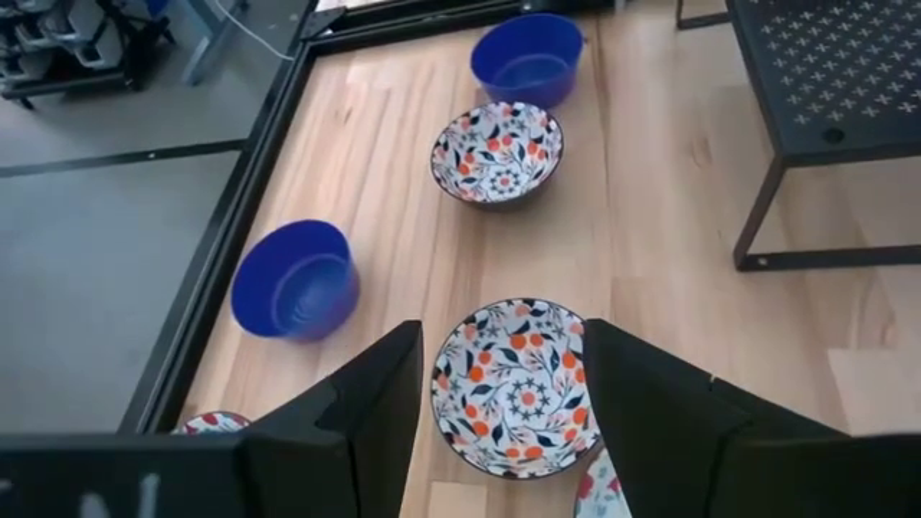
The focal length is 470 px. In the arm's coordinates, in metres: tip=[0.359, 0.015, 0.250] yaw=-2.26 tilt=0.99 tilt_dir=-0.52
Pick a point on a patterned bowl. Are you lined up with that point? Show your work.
Patterned bowl: at (599, 497)
Spot straight below the gripper: (571, 492)
Offset right in the image ~ 0.016 m
Offset up in the image ~ 0.000 m
Image right, in the arm's axes = (cos(yaw), sin(yaw)) = (cos(-2.26), sin(-2.26)) = (-0.636, -0.772)
Image up, in the arm's axes = (-sin(yaw), cos(yaw)) = (0.772, -0.636)
Move = offset right * image right + offset up * image up = 0.016 * (-0.636, -0.772) + 0.000 * (0.772, -0.636) = (-0.010, -0.012) m
New position = tip + move = (0.359, 0.015) + (-0.010, -0.012) = (0.349, 0.003) m
Distance to move = sqrt((-0.010)**2 + (-0.012)**2) = 0.016 m
Lined up (within 0.02 m)? 0.016 < 0.02, so yes
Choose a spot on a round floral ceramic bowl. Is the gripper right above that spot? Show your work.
Round floral ceramic bowl: at (510, 390)
Spot straight below the gripper: (571, 492)
Offset right in the image ~ -0.038 m
Offset up in the image ~ 0.079 m
Image right, in the arm's axes = (cos(yaw), sin(yaw)) = (cos(-2.26), sin(-2.26)) = (-0.636, -0.772)
Image up, in the arm's axes = (-sin(yaw), cos(yaw)) = (0.772, -0.636)
Move = offset right * image right + offset up * image up = -0.038 * (-0.636, -0.772) + 0.079 * (0.772, -0.636) = (0.085, -0.021) m
New position = tip + move = (0.359, 0.015) + (0.085, -0.021) = (0.444, -0.006) m
Distance to move = sqrt(0.085**2 + (-0.021)**2) = 0.088 m
Lined up (within 0.02 m)? 0.088 >= 0.02, so no
